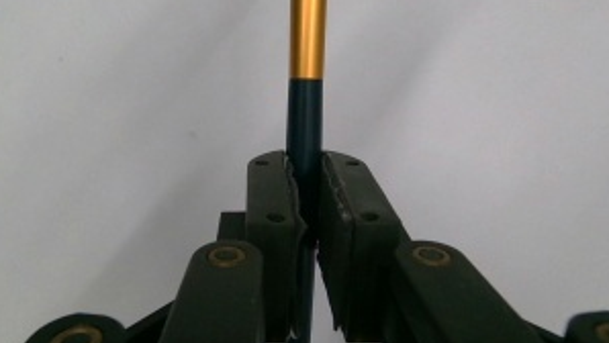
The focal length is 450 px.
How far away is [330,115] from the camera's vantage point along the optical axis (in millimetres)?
164

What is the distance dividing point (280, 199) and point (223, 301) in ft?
0.091

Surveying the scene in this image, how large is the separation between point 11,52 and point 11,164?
0.042 metres

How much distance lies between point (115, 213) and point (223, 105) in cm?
5.5

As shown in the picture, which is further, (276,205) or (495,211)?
(495,211)

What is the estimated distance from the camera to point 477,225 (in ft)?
0.530

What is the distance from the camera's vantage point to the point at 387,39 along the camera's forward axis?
0.169 metres

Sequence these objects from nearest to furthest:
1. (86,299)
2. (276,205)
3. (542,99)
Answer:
1. (276,205)
2. (86,299)
3. (542,99)

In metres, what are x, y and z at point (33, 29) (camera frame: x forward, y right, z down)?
(0.161, -0.101, -0.053)

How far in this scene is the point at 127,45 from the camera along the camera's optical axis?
0.532ft

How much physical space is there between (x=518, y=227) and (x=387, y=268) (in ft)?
0.340

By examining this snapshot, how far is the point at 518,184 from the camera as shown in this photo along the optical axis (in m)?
0.165

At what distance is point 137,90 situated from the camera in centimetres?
16.0

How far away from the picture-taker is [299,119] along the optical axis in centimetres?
9.2

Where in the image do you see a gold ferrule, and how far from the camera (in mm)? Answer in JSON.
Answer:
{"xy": [307, 15], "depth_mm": 86}

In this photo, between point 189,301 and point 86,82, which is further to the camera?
point 86,82

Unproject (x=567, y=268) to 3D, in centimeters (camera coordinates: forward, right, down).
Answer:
(16.2, 9.3, 3.5)

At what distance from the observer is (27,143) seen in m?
0.154
